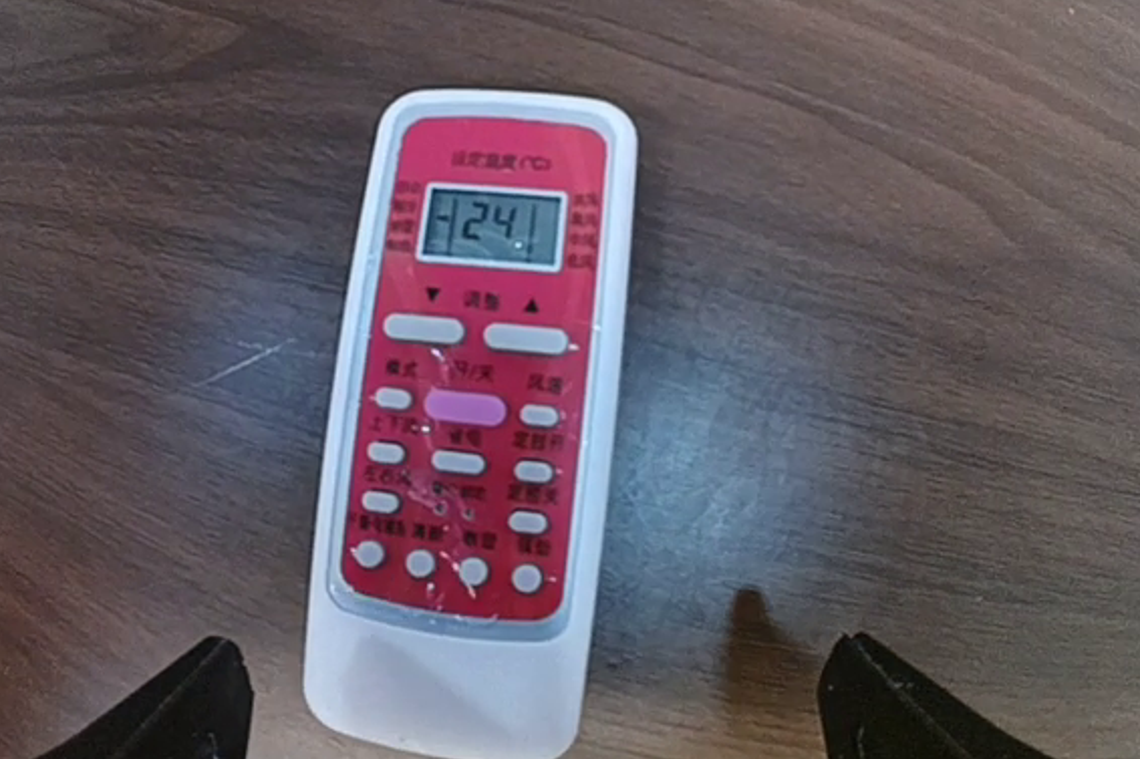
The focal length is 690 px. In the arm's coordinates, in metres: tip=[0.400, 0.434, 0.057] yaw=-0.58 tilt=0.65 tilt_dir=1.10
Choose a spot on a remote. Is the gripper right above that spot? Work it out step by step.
Remote: pixel (464, 484)
Going straight down, the gripper lands at: (546, 656)
Error right in the image ≈ -0.015 m
Error up in the image ≈ 0.032 m
Image right, in the arm's axes = (cos(yaw), sin(yaw)) = (cos(-0.58), sin(-0.58)) = (0.836, -0.548)
Image up, in the arm's axes = (-sin(yaw), cos(yaw)) = (0.548, 0.836)
Move = error right × image right + error up × image up = -0.015 × (0.836, -0.548) + 0.032 × (0.548, 0.836) = (0.005, 0.035) m
Target = tip + move = (0.400, 0.434) + (0.005, 0.035) = (0.405, 0.469) m
Length of the move = √(0.005² + 0.035²) = 0.035 m
Lined up (within 0.02 m)? 0.035 ≥ 0.02, so no
